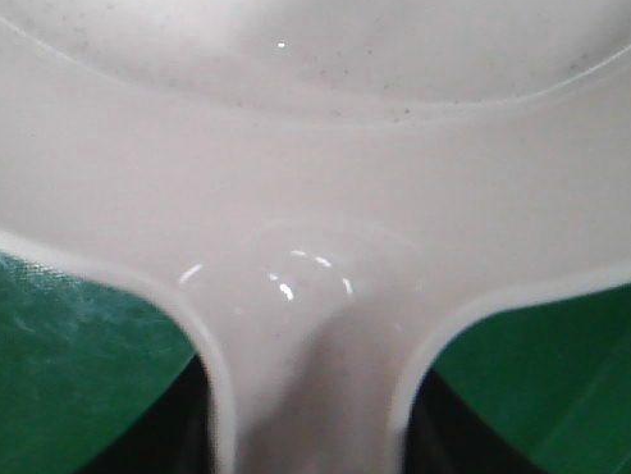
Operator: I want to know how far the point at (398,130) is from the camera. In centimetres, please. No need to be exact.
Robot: About 14 centimetres
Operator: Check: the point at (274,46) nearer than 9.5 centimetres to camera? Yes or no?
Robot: No
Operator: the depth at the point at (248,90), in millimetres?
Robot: About 141 millimetres
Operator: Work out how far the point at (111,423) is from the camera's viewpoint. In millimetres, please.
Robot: About 185 millimetres
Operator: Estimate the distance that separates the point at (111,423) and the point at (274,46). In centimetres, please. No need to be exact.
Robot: About 12 centimetres
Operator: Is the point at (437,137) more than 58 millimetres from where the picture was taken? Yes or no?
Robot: Yes
